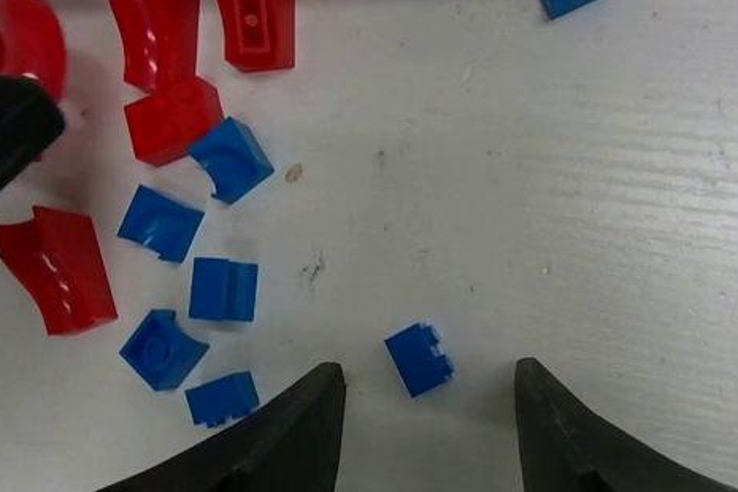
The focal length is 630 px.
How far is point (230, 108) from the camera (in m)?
0.173
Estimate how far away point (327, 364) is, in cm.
14.5
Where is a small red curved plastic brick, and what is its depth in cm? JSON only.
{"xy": [51, 253], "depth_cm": 16.7}
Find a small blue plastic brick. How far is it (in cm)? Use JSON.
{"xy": [156, 351], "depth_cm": 16.5}
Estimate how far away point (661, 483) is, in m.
0.076
